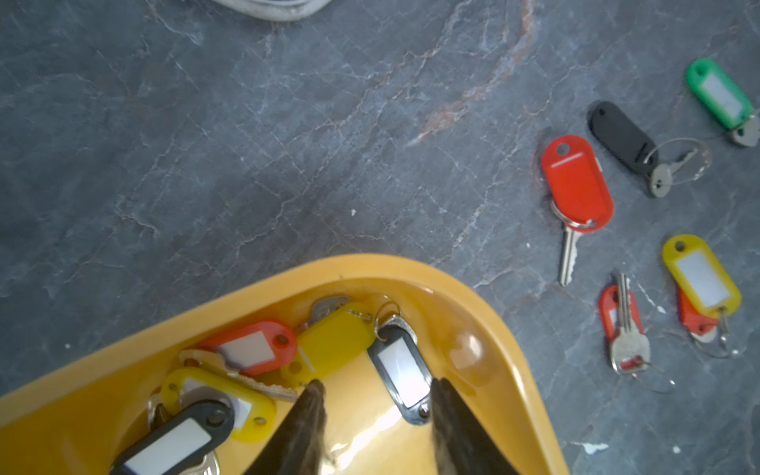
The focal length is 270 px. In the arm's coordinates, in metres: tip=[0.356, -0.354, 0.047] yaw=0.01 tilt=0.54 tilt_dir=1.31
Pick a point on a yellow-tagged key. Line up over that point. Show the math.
Yellow-tagged key: pixel (341, 335)
Spot straight below the gripper: (366, 354)
Gap right in the image ≈ -0.012 m
Gap up in the image ≈ 0.009 m
Image right, in the arm's axes = (cos(yaw), sin(yaw)) = (cos(0.01), sin(0.01)) = (1.000, 0.010)
Image up, in the arm's axes = (-sin(yaw), cos(yaw)) = (-0.010, 1.000)
Move = gap right · image right + gap up · image up = -0.012 · (1.000, 0.010) + 0.009 · (-0.010, 1.000) = (-0.012, 0.009) m
Goal = tip + move = (0.356, -0.354) + (-0.012, 0.009) = (0.344, -0.345) m
Length of the move = √((-0.012)² + 0.009²) = 0.015 m
Lined up to begin with (within 0.02 m)? 0.015 < 0.02, so yes
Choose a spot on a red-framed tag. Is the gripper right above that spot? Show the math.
Red-framed tag: pixel (571, 170)
Spot straight below the gripper: (366, 354)
Gap right in the image ≈ 0.107 m
Gap up in the image ≈ 0.086 m
Image right, in the arm's axes = (cos(yaw), sin(yaw)) = (cos(0.01), sin(0.01)) = (1.000, 0.010)
Image up, in the arm's axes = (-sin(yaw), cos(yaw)) = (-0.010, 1.000)
Move = gap right · image right + gap up · image up = 0.107 · (1.000, 0.010) + 0.086 · (-0.010, 1.000) = (0.106, 0.087) m
Goal = tip + move = (0.356, -0.354) + (0.106, 0.087) = (0.462, -0.267) m
Length of the move = √(0.106² + 0.087²) = 0.137 m
Lined up (within 0.02 m)? 0.137 ≥ 0.02, so no
